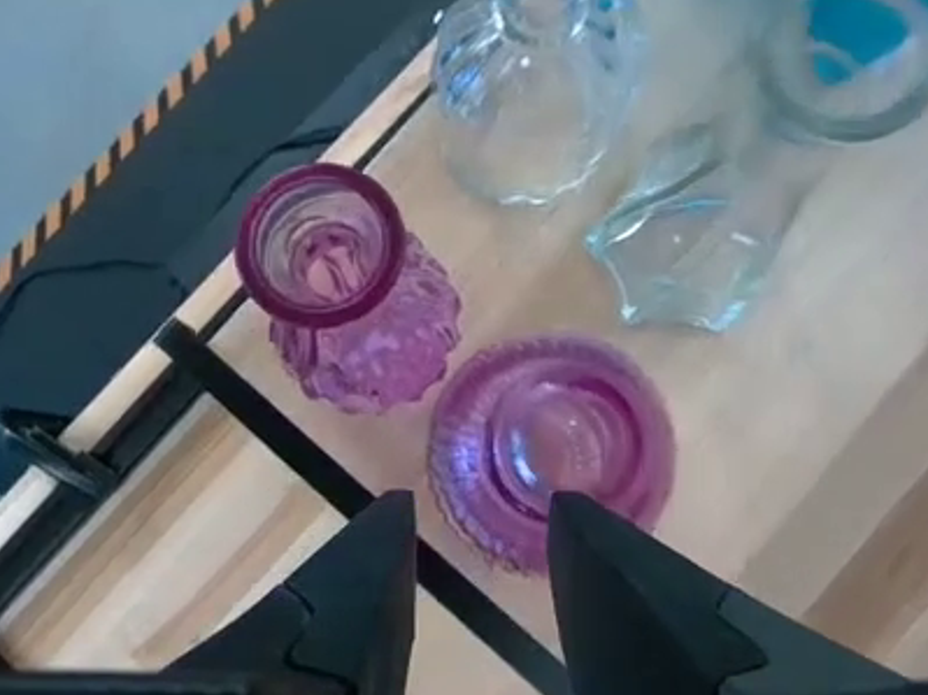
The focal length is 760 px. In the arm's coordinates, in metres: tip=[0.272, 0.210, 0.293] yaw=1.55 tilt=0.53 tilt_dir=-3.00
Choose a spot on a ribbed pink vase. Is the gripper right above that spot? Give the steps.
Ribbed pink vase: pixel (322, 284)
Going straight down, the gripper lands at: (495, 527)
Error right in the image ≈ -0.036 m
Error up in the image ≈ 0.051 m
Image right, in the arm's axes = (cos(yaw), sin(yaw)) = (cos(1.55), sin(1.55)) = (0.021, 1.000)
Image up, in the arm's axes = (-sin(yaw), cos(yaw)) = (-1.000, 0.021)
Move = error right * image right + error up * image up = -0.036 * (0.021, 1.000) + 0.051 * (-1.000, 0.021) = (-0.052, -0.035) m
Target = tip + move = (0.272, 0.210) + (-0.052, -0.035) = (0.220, 0.175) m
Distance to move = sqrt((-0.052)^2 + (-0.035)^2) = 0.063 m
Lined up (within 0.02 m)? 0.063 >= 0.02, so no
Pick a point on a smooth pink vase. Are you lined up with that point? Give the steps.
Smooth pink vase: pixel (554, 445)
Going straight down, the gripper lands at: (495, 527)
Error right in the image ≈ 0.012 m
Error up in the image ≈ 0.015 m
Image right, in the arm's axes = (cos(yaw), sin(yaw)) = (cos(1.55), sin(1.55)) = (0.021, 1.000)
Image up, in the arm's axes = (-sin(yaw), cos(yaw)) = (-1.000, 0.021)
Move = error right * image right + error up * image up = 0.012 * (0.021, 1.000) + 0.015 * (-1.000, 0.021) = (-0.015, 0.012) m
Target = tip + move = (0.272, 0.210) + (-0.015, 0.012) = (0.257, 0.222) m
Distance to move = sqrt((-0.015)^2 + 0.012^2) = 0.019 m
Lined up (within 0.02 m)? 0.019 < 0.02, so yes
